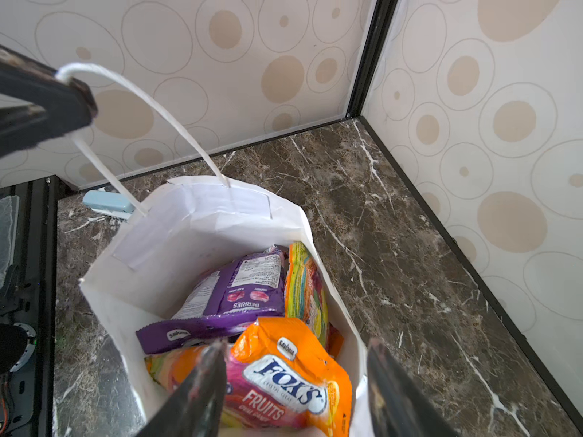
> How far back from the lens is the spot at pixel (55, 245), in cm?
approximately 46.2 cm
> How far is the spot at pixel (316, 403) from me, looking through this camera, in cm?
approximately 21.2 cm
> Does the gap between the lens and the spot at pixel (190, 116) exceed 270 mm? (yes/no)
yes
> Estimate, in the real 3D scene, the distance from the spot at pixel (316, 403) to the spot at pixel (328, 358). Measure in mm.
approximately 54 mm
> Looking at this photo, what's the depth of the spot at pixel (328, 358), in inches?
approximately 7.5 in
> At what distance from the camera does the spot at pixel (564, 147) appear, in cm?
approximately 32.2 cm
